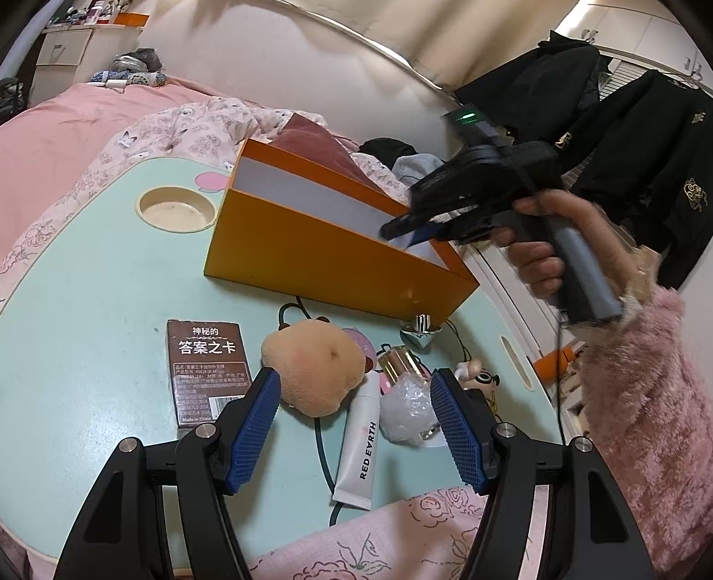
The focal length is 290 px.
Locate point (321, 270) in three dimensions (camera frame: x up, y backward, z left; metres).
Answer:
(0.014, -0.200, 0.025)

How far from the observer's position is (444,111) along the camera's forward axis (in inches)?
48.60

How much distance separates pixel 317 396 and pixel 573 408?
844mm

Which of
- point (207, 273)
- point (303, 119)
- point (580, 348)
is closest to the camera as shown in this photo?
point (207, 273)

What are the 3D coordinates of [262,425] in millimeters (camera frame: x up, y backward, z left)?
(-48, -89, 33)

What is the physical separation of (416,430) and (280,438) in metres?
0.080

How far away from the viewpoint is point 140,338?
0.119 m

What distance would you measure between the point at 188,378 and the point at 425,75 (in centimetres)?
147.8

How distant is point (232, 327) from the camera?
0.137m

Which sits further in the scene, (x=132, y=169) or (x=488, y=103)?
(x=488, y=103)

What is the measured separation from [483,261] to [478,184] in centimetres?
98.5

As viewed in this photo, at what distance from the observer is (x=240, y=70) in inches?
37.82

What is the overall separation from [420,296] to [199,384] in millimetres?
195

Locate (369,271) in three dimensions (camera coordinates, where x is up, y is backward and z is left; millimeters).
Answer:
(14, -211, -9)

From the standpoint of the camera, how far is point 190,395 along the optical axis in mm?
100

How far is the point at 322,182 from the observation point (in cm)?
28.0

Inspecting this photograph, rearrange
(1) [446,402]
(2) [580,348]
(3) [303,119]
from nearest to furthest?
1. (1) [446,402]
2. (3) [303,119]
3. (2) [580,348]

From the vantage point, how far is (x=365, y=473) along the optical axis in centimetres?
12.5

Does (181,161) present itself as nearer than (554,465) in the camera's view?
No

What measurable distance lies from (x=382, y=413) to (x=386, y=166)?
1262mm

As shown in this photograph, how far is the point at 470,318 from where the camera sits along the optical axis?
1.258 feet

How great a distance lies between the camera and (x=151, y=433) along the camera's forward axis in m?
0.092

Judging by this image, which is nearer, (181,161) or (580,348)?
(181,161)
